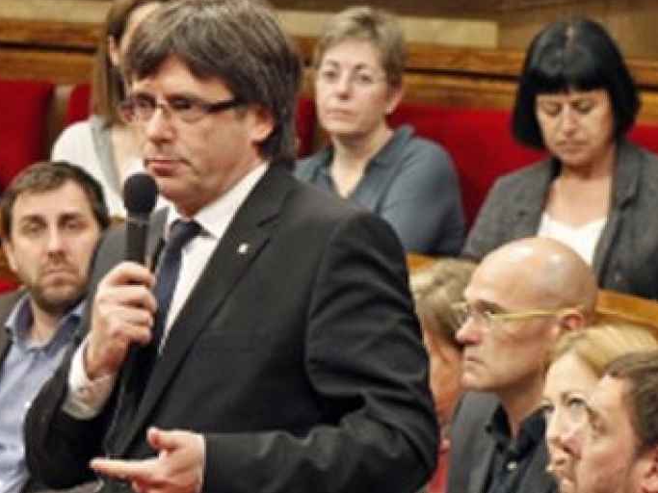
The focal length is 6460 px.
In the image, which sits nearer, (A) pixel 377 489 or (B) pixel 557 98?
(A) pixel 377 489

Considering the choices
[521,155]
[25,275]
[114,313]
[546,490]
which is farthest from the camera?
[521,155]

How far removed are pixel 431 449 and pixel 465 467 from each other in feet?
7.01

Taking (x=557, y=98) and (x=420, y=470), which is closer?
(x=420, y=470)

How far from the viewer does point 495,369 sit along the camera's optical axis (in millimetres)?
9121

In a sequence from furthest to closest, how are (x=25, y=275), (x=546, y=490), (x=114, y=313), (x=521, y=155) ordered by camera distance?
1. (x=521, y=155)
2. (x=25, y=275)
3. (x=546, y=490)
4. (x=114, y=313)

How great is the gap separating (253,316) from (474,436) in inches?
87.5

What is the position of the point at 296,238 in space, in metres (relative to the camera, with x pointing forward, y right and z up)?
(6.99, -0.04, 0.01)

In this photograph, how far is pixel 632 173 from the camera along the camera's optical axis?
1244 centimetres

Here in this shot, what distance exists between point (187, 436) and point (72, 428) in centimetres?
52

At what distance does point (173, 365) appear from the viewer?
7003 mm

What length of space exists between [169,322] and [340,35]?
592cm

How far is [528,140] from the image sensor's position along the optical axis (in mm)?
12733

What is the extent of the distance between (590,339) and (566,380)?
0.17 meters

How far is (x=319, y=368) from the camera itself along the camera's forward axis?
6957mm

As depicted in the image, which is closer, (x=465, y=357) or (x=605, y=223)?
(x=465, y=357)

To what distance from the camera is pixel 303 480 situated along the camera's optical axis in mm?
6773

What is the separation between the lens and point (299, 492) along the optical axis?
22.2 feet

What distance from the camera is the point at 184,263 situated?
713cm

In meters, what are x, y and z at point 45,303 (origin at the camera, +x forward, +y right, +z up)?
(11.00, -0.48, -0.10)

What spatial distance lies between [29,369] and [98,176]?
2.02 metres

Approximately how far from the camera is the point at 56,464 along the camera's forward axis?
7.17m

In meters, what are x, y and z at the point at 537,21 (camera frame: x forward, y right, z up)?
(14.65, 0.47, 0.51)
